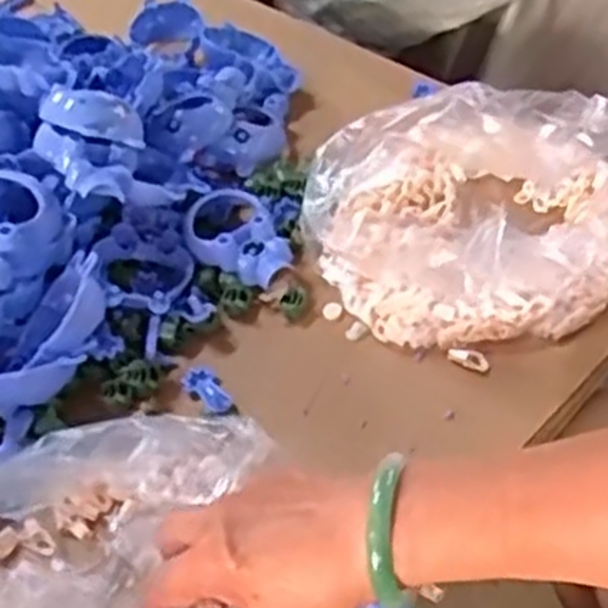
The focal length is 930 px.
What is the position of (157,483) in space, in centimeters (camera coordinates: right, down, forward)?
(-8.1, 10.2, 53.7)

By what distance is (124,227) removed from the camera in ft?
2.096

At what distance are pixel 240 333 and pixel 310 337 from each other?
0.045 metres

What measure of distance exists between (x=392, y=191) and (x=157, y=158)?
0.528 ft

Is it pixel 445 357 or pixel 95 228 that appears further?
pixel 95 228

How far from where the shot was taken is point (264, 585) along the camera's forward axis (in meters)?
0.400

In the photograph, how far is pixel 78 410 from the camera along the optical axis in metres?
0.570

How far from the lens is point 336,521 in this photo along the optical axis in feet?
1.324

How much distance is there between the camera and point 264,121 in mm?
701

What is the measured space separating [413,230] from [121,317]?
0.641ft

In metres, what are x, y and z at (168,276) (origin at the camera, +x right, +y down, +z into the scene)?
(-0.085, -0.017, 0.630)

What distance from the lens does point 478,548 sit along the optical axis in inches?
14.78

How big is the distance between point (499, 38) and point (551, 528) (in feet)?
2.244

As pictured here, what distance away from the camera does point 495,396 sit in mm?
533

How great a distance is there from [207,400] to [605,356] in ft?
0.782

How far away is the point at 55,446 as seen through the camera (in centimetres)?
50.6

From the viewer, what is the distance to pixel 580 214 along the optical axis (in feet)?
1.971

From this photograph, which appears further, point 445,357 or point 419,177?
point 419,177

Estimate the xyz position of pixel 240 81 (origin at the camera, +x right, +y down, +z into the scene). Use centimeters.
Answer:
(-4.3, -16.1, 71.5)

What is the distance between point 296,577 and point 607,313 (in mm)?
275
